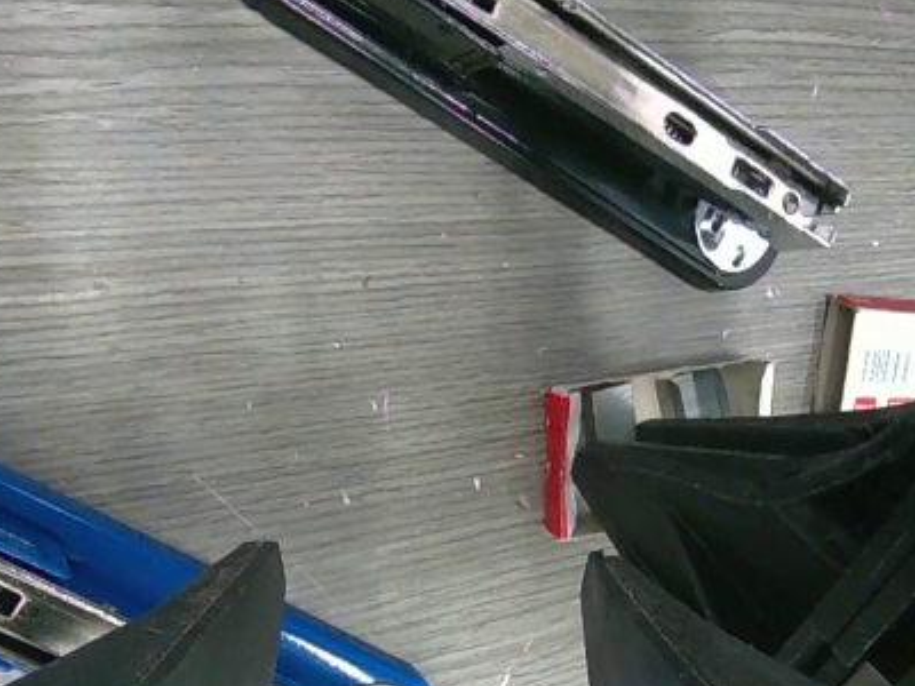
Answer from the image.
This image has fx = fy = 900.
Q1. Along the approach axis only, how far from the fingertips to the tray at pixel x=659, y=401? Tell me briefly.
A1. Roughly 8.3 cm.

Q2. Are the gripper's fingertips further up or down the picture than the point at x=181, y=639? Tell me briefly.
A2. The gripper's fingertips are further up in the picture.

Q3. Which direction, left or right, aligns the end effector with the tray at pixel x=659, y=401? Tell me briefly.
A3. Should be right.

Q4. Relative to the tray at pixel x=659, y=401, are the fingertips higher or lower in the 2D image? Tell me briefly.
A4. In the 2D image, the fingertips appear lower than the tray at pixel x=659, y=401.

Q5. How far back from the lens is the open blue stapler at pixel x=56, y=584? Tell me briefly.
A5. I'd estimate 15.9 cm.

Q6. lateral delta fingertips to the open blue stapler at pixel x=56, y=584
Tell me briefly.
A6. Looks like 6.6 cm to the left.

